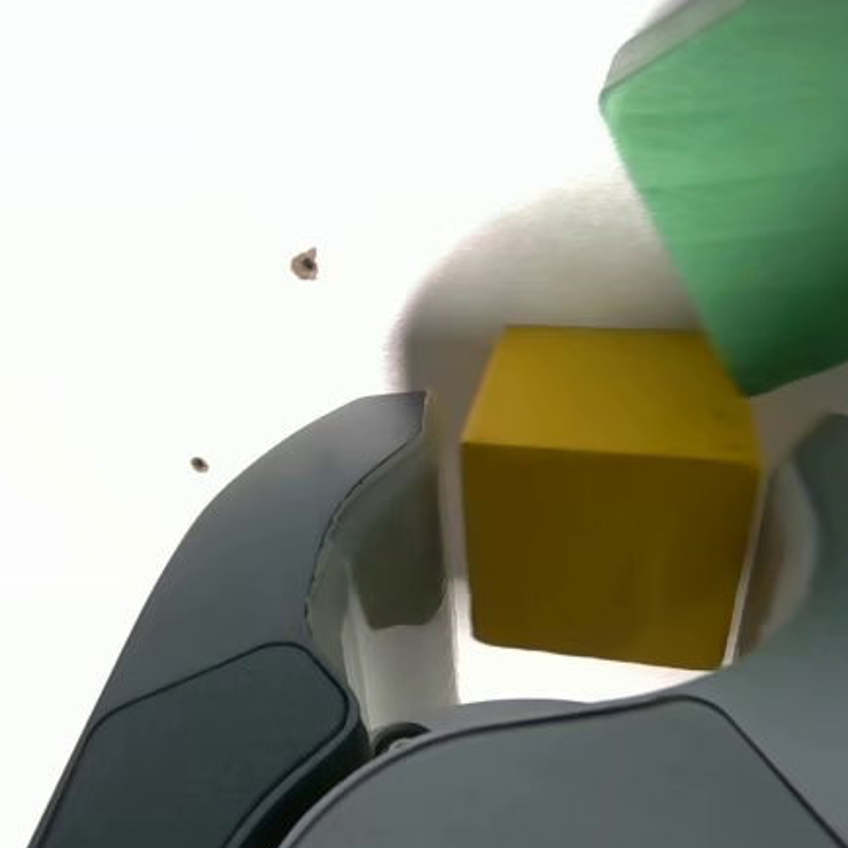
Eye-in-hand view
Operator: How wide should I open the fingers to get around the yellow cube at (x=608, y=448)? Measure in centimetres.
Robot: 3.8
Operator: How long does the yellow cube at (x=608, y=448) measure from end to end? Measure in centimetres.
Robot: 5.4
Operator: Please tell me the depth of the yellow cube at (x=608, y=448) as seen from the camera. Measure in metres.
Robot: 0.099
